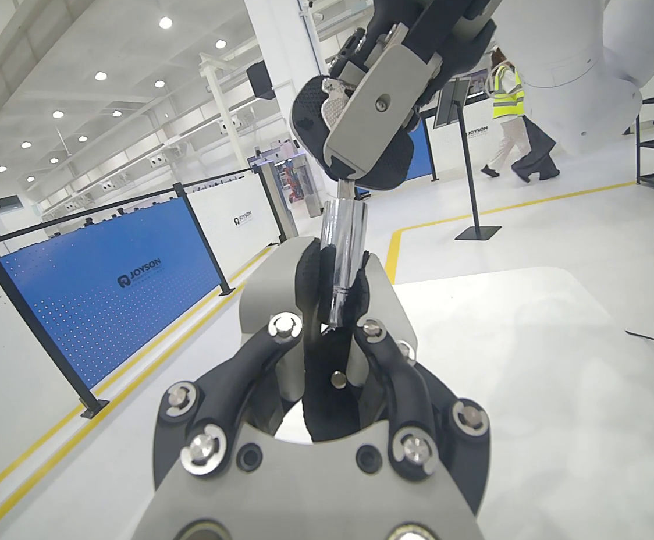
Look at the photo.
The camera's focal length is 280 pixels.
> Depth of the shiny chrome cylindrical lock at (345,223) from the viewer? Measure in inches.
4.5 inches.
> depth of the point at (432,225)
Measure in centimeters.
293.2 centimeters.
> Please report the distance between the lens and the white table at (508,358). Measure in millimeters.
408 millimeters.
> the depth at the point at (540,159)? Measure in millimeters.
3052 millimeters.
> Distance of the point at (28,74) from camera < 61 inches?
No.
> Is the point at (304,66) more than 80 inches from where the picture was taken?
Yes.
